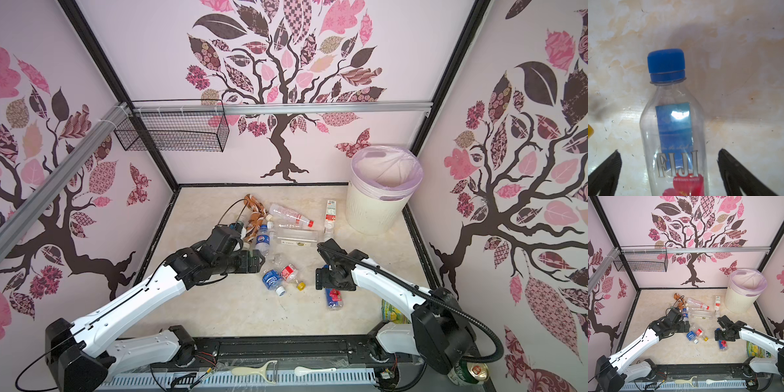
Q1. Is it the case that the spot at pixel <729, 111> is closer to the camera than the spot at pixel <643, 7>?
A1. No

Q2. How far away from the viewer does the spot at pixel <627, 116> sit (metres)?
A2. Approximately 0.134 metres

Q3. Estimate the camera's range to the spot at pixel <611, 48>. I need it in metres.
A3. Approximately 0.110 metres

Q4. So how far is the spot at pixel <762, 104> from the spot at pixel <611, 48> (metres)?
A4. Approximately 0.177 metres

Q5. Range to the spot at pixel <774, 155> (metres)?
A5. Approximately 0.154 metres

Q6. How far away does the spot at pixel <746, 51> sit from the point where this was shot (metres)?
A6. Approximately 0.118 metres

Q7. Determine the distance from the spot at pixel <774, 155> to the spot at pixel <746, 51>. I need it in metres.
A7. Approximately 0.122 metres

